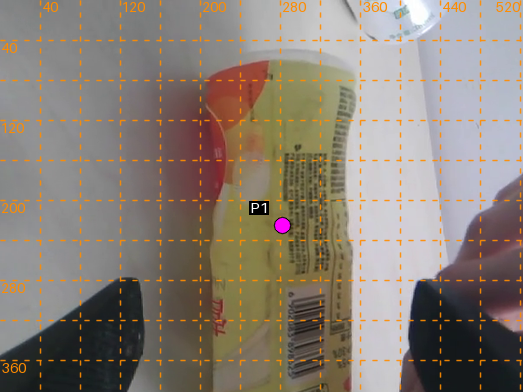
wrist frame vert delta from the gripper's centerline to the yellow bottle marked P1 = 0.005 metres up
